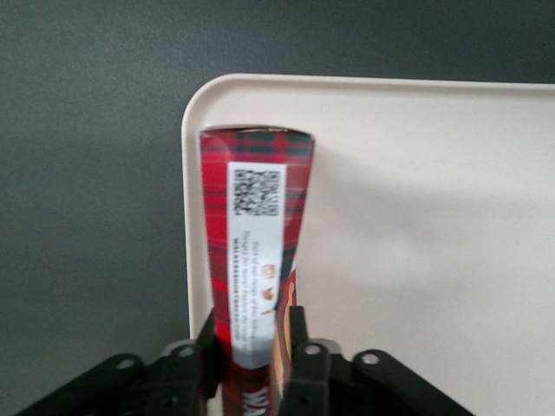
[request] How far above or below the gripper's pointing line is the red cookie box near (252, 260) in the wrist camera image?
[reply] Around 43 millimetres up, I think.
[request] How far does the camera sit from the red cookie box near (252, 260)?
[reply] About 117 millimetres from the camera.
